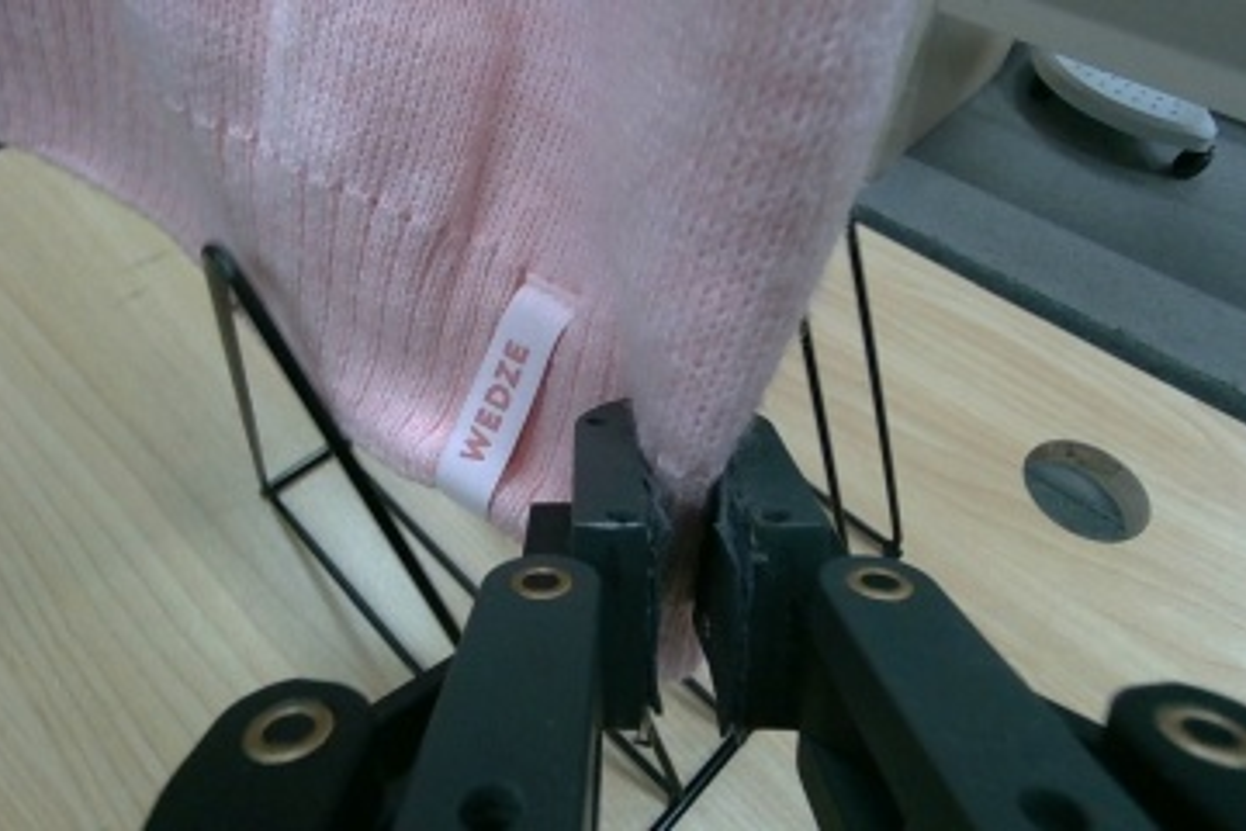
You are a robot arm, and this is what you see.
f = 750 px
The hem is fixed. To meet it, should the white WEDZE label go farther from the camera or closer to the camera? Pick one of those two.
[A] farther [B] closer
[B]
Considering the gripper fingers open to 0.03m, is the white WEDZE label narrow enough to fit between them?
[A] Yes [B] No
[A]
